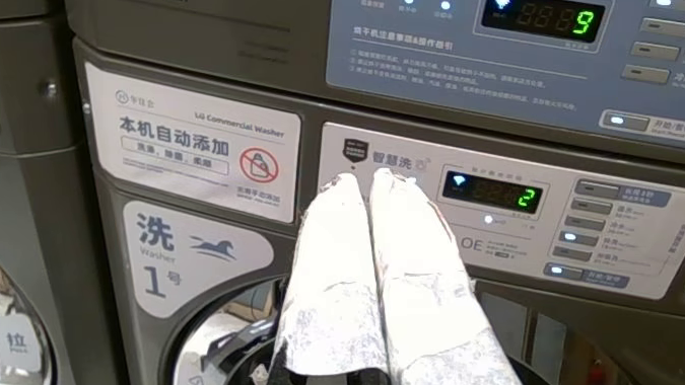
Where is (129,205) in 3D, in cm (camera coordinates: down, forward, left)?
(1.1, 59.8, 19.5)

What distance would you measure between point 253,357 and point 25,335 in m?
0.31

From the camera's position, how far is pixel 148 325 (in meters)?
0.69

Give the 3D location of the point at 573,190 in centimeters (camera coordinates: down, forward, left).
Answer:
(-0.1, 48.5, -16.6)

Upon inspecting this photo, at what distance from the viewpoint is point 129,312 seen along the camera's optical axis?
27.41 inches

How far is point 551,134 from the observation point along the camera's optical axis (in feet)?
1.51

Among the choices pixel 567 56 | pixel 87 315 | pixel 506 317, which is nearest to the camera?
pixel 567 56

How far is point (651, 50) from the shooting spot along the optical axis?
1.368 feet

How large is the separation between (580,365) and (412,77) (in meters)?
0.32

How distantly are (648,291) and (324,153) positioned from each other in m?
0.28

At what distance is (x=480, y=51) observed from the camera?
0.43 meters

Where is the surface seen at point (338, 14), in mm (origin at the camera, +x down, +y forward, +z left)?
(-117, 443, 3)

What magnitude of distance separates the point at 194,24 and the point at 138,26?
47 millimetres

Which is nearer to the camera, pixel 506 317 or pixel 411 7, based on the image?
pixel 411 7

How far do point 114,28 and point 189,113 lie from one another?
84mm

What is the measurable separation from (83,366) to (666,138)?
69.7 centimetres

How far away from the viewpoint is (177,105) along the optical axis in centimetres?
52.0

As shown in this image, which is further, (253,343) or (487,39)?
(253,343)

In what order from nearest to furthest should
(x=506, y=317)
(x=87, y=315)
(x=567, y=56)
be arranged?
(x=567, y=56) < (x=506, y=317) < (x=87, y=315)

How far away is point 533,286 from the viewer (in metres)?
0.54

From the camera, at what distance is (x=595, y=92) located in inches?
17.24

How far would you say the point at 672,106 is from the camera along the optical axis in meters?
0.44

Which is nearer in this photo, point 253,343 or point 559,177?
point 559,177
